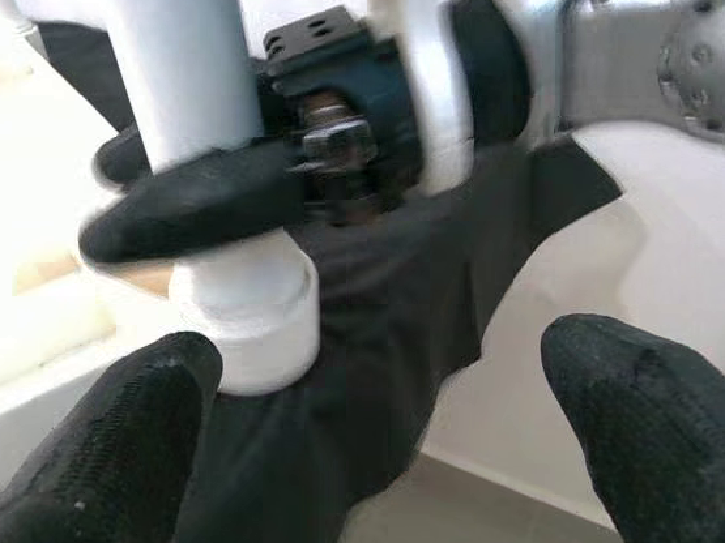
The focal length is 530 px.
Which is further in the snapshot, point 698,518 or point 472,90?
point 472,90

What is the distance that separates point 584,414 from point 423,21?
0.11 m

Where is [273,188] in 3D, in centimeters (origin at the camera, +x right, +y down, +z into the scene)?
(-2.3, -2.1, 13.8)

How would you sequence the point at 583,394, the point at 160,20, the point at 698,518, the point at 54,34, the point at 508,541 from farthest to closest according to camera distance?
the point at 508,541 → the point at 54,34 → the point at 160,20 → the point at 583,394 → the point at 698,518

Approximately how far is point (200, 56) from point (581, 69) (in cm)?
11.0

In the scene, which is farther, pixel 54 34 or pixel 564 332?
pixel 54 34

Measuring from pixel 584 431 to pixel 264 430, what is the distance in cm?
15.8

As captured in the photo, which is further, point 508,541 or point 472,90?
point 508,541

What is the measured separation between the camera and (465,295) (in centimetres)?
35.7

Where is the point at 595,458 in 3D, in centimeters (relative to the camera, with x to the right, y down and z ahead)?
(3.8, 3.1, 8.6)

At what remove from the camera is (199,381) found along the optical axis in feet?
0.29

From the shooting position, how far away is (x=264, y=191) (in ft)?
0.45

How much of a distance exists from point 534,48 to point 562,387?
103 mm

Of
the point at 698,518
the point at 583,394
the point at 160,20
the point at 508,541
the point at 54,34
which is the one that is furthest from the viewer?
the point at 508,541

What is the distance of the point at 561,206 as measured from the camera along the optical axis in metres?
0.47

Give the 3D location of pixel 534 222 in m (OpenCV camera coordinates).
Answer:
(0.147, -0.042, 0.458)

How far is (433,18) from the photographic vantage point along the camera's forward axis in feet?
0.48

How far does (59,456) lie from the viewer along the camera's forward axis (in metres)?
0.06

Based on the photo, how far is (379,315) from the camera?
0.28 meters

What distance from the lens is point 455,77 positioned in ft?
0.49

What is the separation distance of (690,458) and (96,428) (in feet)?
0.24

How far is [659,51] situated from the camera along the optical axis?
0.484ft

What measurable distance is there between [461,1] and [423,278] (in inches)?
6.94
